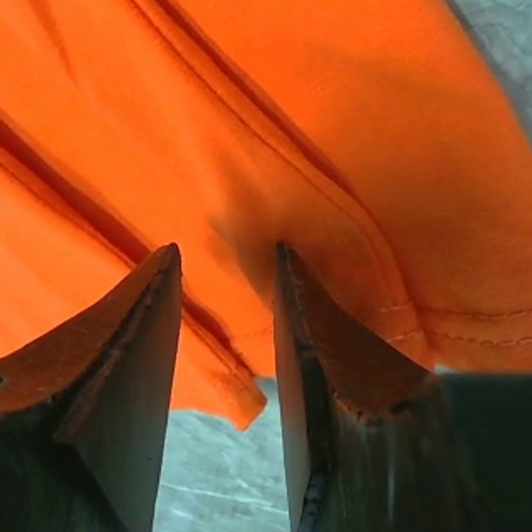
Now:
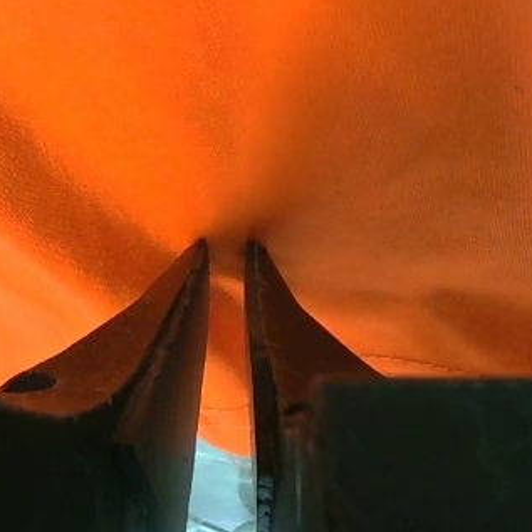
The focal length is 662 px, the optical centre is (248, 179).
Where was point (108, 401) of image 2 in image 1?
on the gripper
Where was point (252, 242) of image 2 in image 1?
moved
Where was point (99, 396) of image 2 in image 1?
on the gripper
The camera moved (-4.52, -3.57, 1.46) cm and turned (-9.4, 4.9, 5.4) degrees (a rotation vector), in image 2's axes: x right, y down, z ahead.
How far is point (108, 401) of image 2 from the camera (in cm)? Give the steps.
Match in image 1: it moves with the camera, so can't triangulate
Depth ~ 6.5 cm
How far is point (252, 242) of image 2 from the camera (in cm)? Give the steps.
Match in image 1: it moved, so can't triangulate
Depth ~ 13.8 cm
